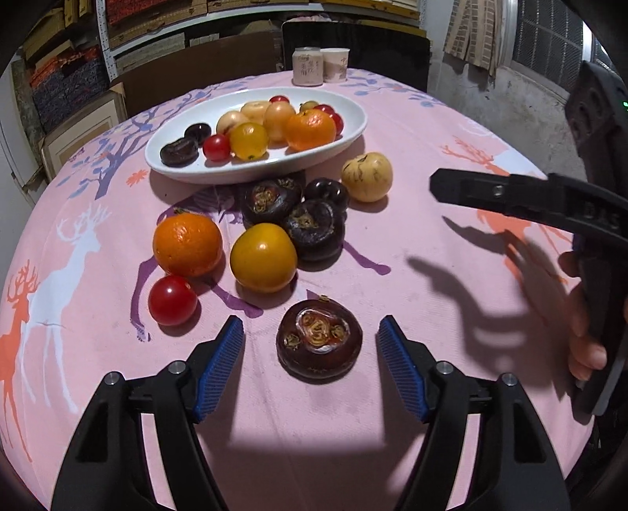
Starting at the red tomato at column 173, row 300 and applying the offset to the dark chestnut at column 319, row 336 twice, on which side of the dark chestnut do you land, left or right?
right
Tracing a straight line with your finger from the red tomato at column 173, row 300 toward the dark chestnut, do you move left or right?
right
